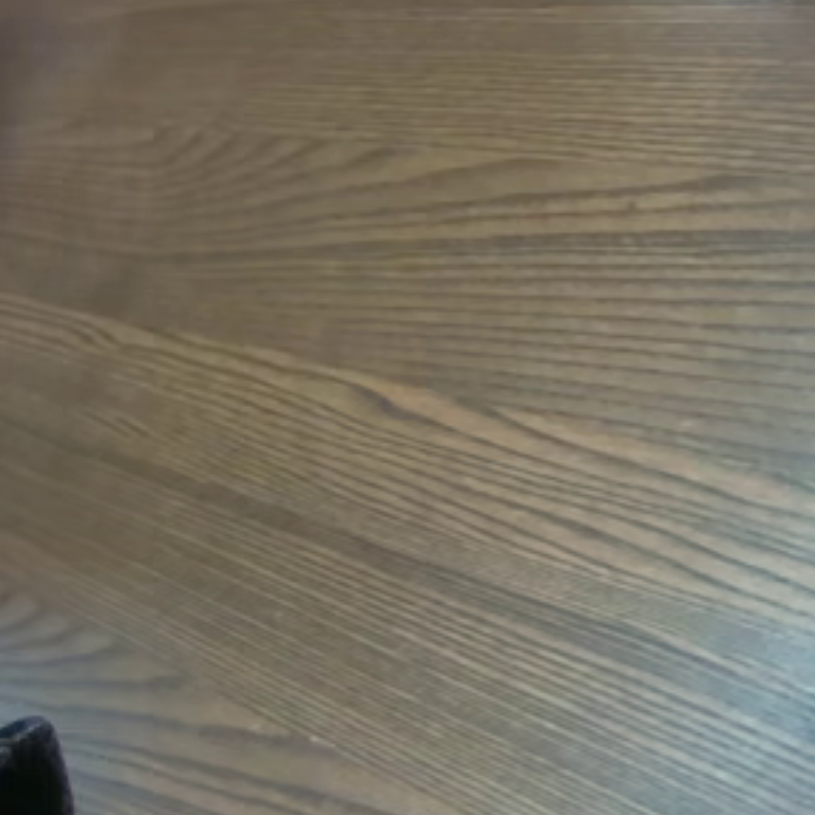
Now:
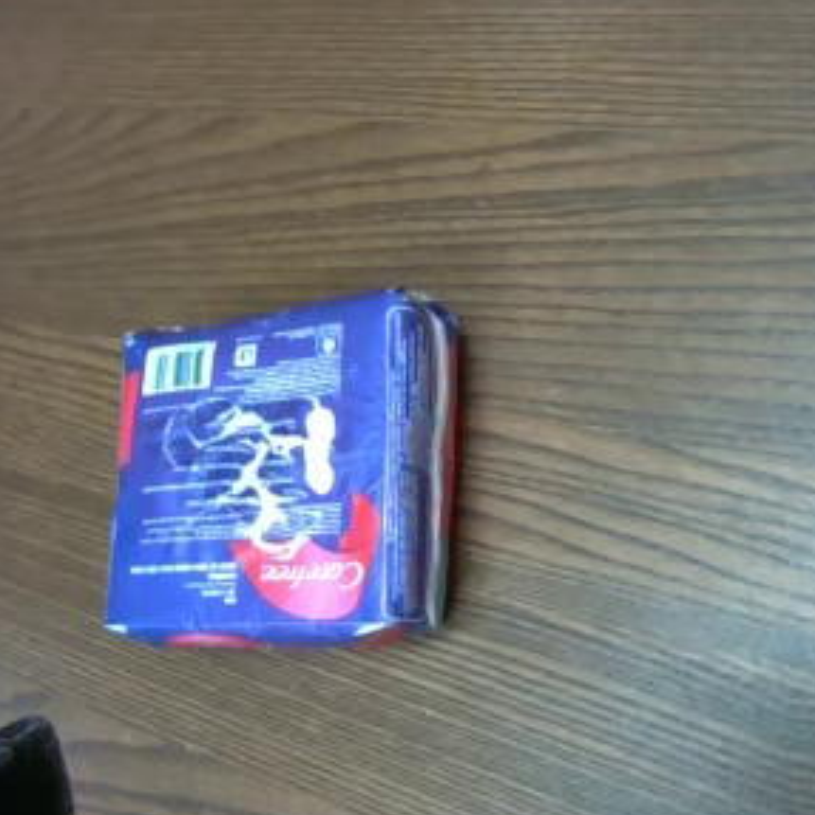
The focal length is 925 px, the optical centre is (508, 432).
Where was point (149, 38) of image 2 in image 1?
[316, 74]
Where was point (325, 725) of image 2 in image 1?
[446, 729]
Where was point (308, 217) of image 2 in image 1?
[457, 245]
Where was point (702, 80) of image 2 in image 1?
out of view
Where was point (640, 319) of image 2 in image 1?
[778, 358]
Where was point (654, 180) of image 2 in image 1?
[799, 225]
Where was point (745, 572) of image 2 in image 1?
out of view
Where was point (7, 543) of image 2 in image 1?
[155, 534]
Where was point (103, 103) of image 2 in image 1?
[270, 132]
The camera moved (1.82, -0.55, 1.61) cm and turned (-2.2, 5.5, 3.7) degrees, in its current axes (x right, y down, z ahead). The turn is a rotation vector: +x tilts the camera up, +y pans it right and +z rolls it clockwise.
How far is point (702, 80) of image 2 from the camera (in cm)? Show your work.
In image 1: out of view, so can't triangulate
Depth by eye ≈ 36.0 cm
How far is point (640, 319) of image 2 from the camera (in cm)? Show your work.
In image 1: (778, 358)
Lens distortion: small
Without the rotation = (778, 358) rotated by (2.2, -5.5, -3.7) degrees = (679, 310)
Shift in x = 679 - 640 = 39 px
Pixels from centre = 679 - 508 = 171 px
Depth = (focal length × move right - pixels from centre × move ahead) / shift = (925 × 1.82 - 171 × 1.61) / 39 = (1683.5 - 275.31) / 39 = 1408.19 / 39 = 36.1 cm
